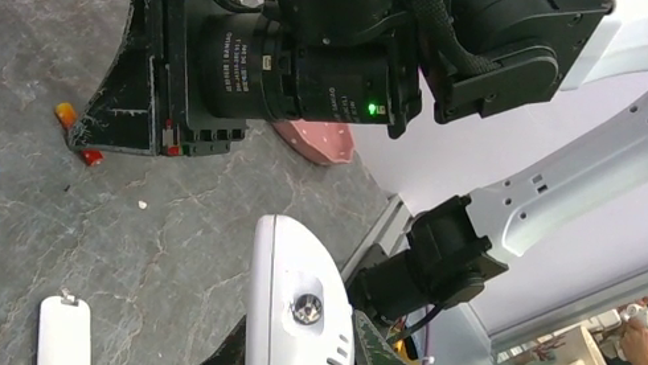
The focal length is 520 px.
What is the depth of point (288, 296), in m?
0.089
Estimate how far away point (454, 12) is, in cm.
24.9
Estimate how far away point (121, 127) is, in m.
0.307
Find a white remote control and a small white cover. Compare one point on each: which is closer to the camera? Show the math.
White remote control: pixel (296, 337), depth ≈ 8.6 cm
Small white cover: pixel (65, 352), depth ≈ 25.9 cm
Depths: 8.6 < 25.9
Closer to the camera: white remote control
